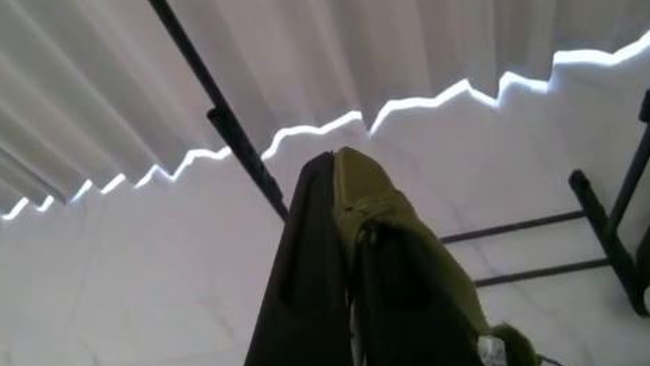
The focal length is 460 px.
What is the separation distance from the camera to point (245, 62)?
1444mm

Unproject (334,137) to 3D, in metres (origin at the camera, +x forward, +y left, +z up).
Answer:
(1.633, -0.036, 0.163)

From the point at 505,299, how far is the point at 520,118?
607mm

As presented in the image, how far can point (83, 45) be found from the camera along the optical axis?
4.329ft

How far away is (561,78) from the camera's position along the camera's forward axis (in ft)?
4.925

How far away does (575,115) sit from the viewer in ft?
4.659

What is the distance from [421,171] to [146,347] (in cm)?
103.1

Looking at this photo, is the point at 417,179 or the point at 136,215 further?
the point at 136,215

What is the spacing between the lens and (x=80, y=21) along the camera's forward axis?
1269mm

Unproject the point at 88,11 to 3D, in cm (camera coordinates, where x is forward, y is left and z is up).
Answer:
(124.6, 67.6, 49.1)

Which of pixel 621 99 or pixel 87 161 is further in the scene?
pixel 87 161

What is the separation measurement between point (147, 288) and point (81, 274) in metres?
0.309

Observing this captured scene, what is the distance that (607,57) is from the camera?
148.9cm

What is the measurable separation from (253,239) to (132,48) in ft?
2.348

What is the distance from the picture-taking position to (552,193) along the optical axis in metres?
1.300

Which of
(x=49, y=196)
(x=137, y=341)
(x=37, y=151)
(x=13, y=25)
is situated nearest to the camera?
(x=13, y=25)

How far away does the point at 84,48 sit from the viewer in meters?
1.328

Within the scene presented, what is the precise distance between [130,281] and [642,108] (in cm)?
149.9

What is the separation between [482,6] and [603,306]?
84.0 cm

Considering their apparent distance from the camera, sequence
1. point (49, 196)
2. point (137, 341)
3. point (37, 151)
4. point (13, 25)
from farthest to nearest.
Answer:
point (49, 196), point (37, 151), point (137, 341), point (13, 25)

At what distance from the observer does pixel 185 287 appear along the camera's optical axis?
1.461 metres

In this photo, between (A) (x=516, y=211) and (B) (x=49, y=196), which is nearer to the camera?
(A) (x=516, y=211)

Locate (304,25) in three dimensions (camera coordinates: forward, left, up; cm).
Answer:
(134.7, 6.2, 47.1)
